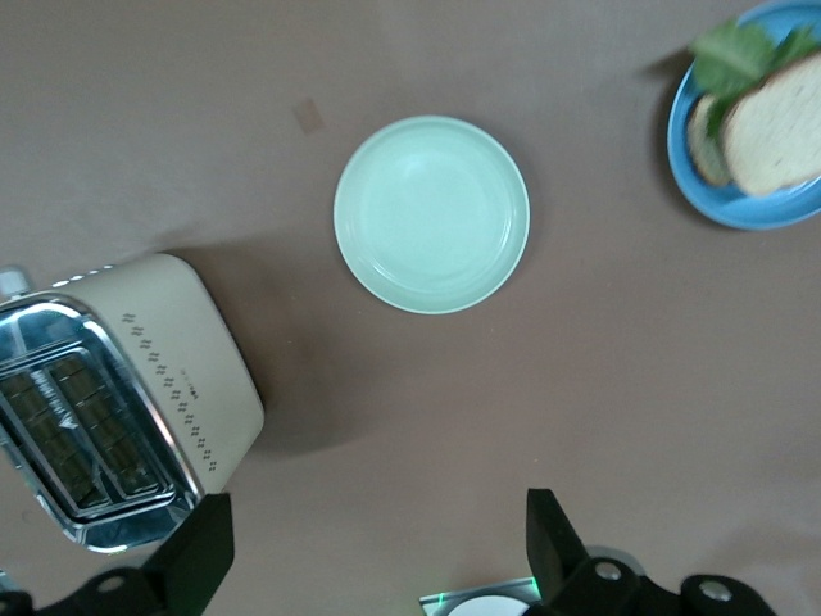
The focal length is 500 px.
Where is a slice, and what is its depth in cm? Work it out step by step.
Pixel: (771, 134)
Edges: (770, 77), (770, 193)
Apparent size = 193 − 77 = 116 px
Real size ≈ 10.0 cm
Depth = focal length × real size ÷ apparent size = 500 × 10.0 ÷ 116 = 43.1 cm
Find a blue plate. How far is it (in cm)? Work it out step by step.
Pixel: (431, 212)
Edges: (387, 127), (475, 303)
Apparent size = √((475 − 387)² + (303 − 127)²) = 197 px
Real size ≈ 20.3 cm
Depth = focal length × real size ÷ apparent size = 500 × 20.3 ÷ 197 = 51.5 cm
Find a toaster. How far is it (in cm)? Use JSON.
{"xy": [132, 407], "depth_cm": 41.8}
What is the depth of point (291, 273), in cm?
56.4
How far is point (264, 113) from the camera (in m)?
0.512
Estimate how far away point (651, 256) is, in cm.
53.2
